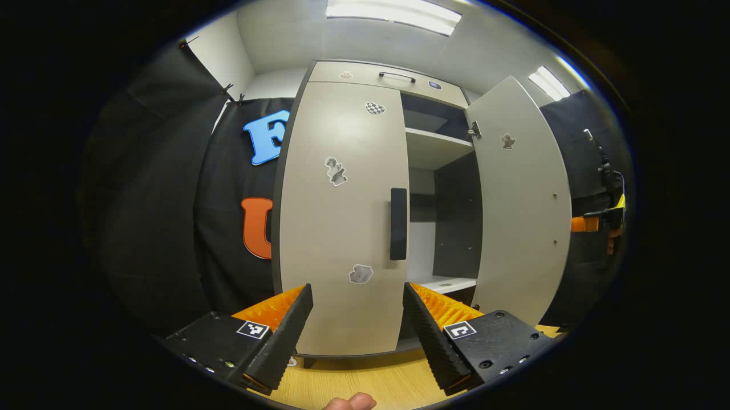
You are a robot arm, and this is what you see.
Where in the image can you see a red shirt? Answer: I don't see any red shirt in this image.
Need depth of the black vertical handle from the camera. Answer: The camera is 293 millimeters from the black vertical handle.
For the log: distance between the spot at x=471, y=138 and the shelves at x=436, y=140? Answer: That's roughly 136 millimeters.
